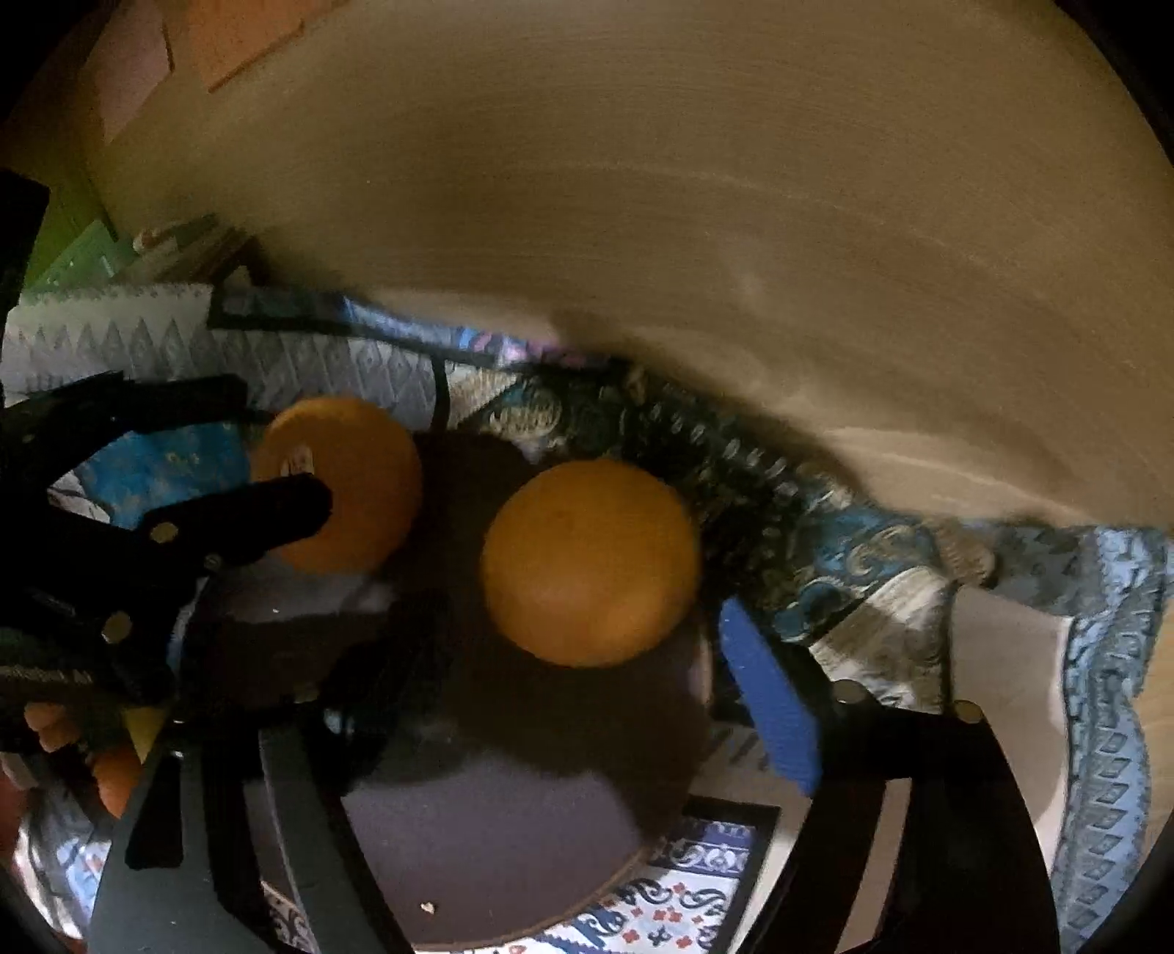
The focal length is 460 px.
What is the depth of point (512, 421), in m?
0.187
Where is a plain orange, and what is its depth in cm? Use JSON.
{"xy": [587, 561], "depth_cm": 11.1}
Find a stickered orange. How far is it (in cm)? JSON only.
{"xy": [344, 470], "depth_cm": 13.6}
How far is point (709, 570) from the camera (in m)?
0.163
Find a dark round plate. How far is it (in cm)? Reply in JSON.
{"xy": [499, 829], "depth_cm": 10.0}
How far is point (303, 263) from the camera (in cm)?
18.5
